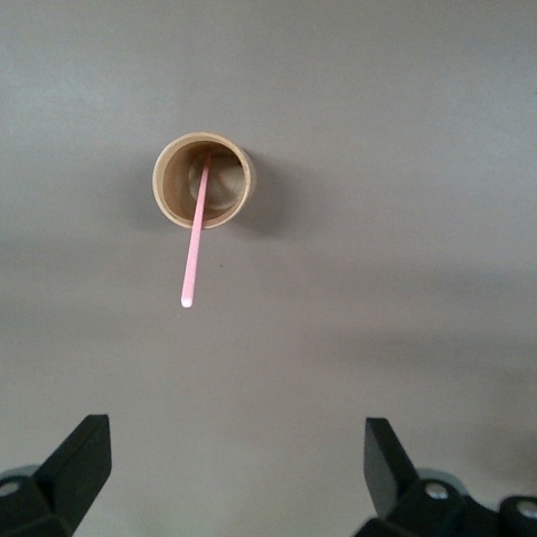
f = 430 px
Q1. If you swept your gaze across the photo from one side edge to the other, which edge, right or left, should you start from to reach the tan-brown cup at (176, 184) as early as possible?
A) right
B) left
A1. B

Q2. Which answer, right or left, is the mistaken side of the gripper where the tan-brown cup at (176, 184) sits in the camera view?
A) left
B) right
A2. B

